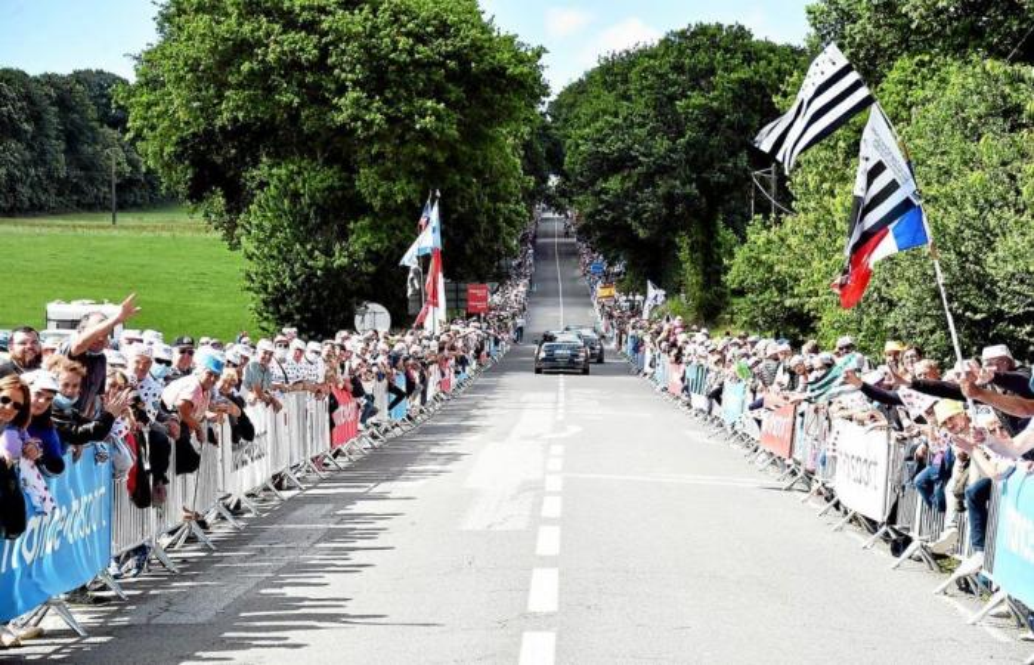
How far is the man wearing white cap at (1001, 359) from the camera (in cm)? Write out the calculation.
Opposite edges: (981, 362), (1029, 367)
Physical size ≈ 39.3 cm
Apparent size = √((1029 − 981)² + (367 − 362)²) = 48 px
Focal length ≈ 1590 px
Distance = focal length × physical size ÷ apparent size = 1590 × 39.3 ÷ 48 = 1301.8 cm
